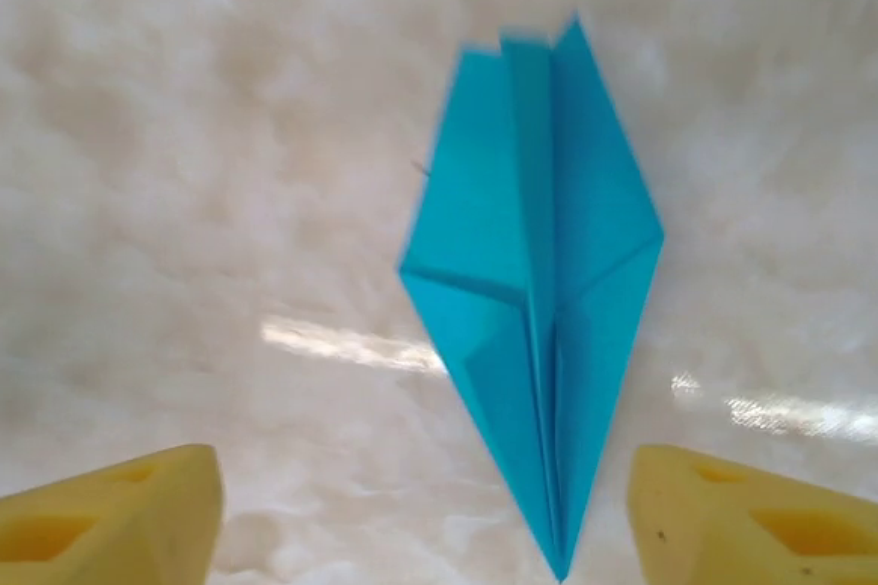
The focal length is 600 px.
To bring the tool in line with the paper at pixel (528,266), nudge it right.
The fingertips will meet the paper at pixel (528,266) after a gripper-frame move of 1.6 inches to the right, 1.3 inches down and 5.3 inches forward.
